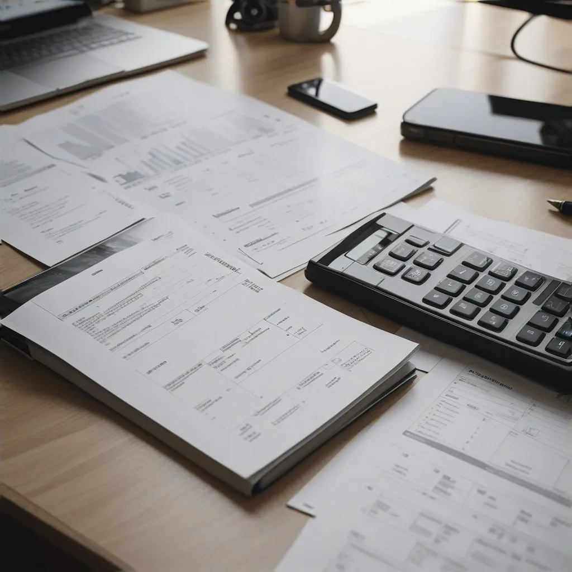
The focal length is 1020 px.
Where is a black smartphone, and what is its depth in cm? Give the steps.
Location: (332, 98)
Opposite edges: (289, 85), (373, 110)
Apparent size = sqrt((373 - 289)^2 + (110 - 85)^2) = 88 px
Actual size ≈ 8.5 cm
Distance = focal length * actual size / apparent size = 1020 * 8.5 / 88 = 98.5 cm
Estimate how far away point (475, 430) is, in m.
0.655
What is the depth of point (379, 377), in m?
0.666
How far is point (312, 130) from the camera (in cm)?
93.5
